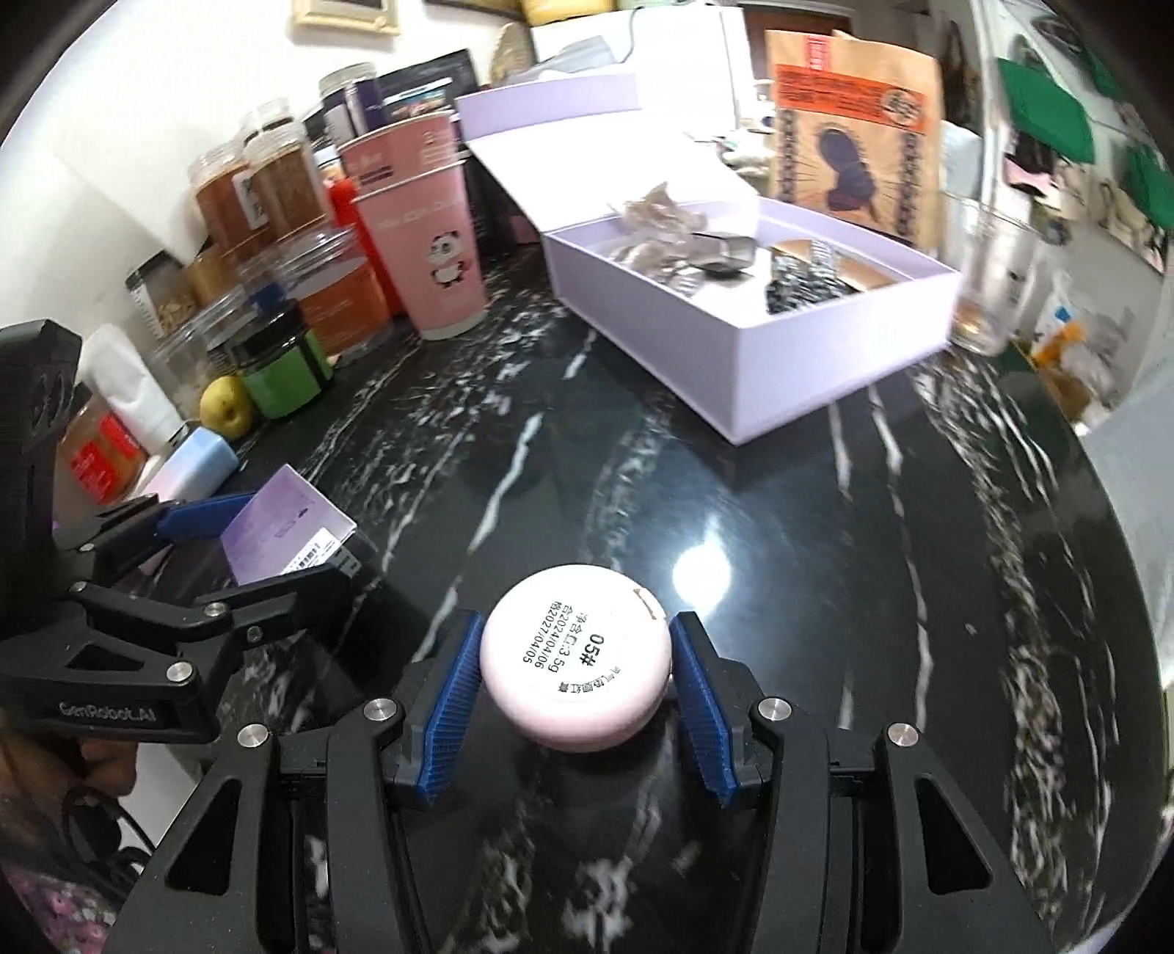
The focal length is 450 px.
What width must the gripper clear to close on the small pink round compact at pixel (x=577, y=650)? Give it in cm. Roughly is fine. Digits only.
5
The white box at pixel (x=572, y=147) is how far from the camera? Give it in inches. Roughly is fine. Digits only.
14
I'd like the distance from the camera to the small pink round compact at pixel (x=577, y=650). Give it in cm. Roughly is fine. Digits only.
10
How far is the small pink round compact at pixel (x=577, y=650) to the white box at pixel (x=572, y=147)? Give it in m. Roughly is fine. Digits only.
0.47
